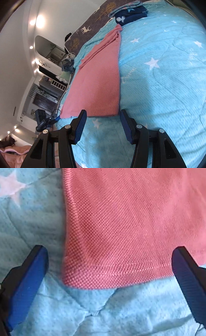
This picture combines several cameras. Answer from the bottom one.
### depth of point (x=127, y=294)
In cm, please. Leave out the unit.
12.9

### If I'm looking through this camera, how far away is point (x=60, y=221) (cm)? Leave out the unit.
12.4

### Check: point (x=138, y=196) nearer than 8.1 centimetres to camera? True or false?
False.

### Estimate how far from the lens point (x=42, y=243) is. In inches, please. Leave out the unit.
4.5

